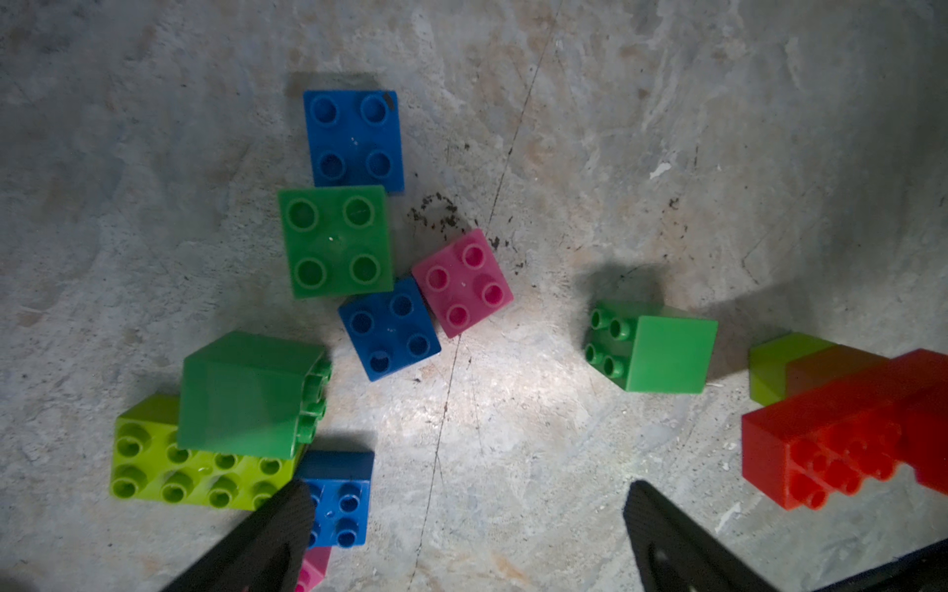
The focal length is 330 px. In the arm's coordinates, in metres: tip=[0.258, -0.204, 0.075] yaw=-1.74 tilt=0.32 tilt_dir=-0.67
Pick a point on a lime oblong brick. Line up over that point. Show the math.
Lime oblong brick: pixel (196, 476)
Spot straight below the gripper: (445, 383)
Error right in the picture: about -0.102 m
Error up in the picture: about -0.021 m
Picture right, in the arm's axes = (cos(yaw), sin(yaw)) = (cos(-1.74), sin(-1.74)) = (-0.168, -0.986)
Picture up, in the arm's axes = (-sin(yaw), cos(yaw)) = (0.986, -0.168)
Move = error right * picture right + error up * picture up = -0.102 * (-0.168, -0.986) + (-0.021) * (0.986, -0.168) = (-0.004, 0.104) m
New position = tip + move = (0.258, -0.204) + (-0.004, 0.104) = (0.254, -0.100) m
Distance to move = sqrt((-0.004)^2 + 0.104^2) = 0.104 m
Lined up before moving (within 0.02 m)? 0.104 >= 0.02, so no
